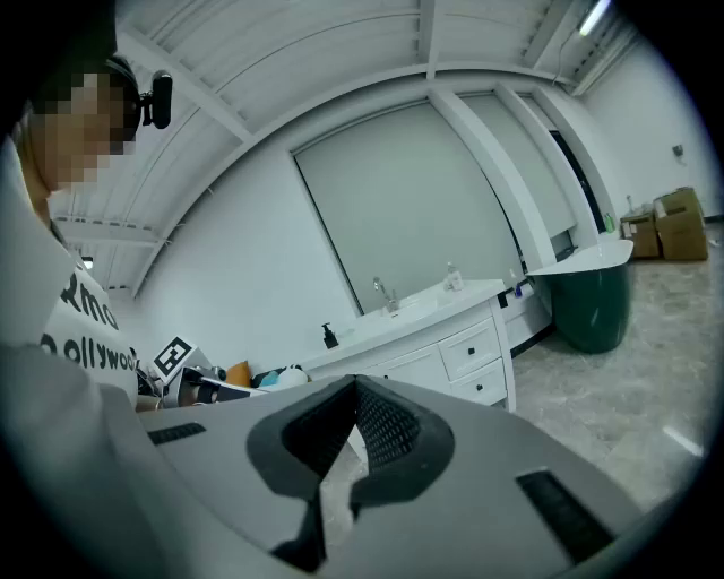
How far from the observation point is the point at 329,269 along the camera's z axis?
1252mm

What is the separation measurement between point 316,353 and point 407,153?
176.4cm

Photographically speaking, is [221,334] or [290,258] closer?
[290,258]

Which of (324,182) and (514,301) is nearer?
(514,301)

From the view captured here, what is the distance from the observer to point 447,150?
3.992ft

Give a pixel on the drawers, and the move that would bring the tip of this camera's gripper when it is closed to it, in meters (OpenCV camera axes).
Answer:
[471, 353], offset (0.522, 0.238, 0.582)

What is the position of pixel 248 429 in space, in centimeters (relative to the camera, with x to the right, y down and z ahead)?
(-4.3, 5.3, 4.7)

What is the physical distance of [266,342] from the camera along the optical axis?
1381 mm

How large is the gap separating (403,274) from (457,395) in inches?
37.01

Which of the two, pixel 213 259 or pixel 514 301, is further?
pixel 213 259

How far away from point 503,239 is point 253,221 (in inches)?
87.82

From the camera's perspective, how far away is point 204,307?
1480 mm

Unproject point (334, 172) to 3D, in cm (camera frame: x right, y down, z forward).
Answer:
(-23.7, -108.5, 137.3)

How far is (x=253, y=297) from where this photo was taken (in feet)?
4.481

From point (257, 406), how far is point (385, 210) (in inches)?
58.79

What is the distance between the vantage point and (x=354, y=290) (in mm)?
1430

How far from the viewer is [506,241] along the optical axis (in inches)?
47.88

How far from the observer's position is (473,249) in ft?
4.166
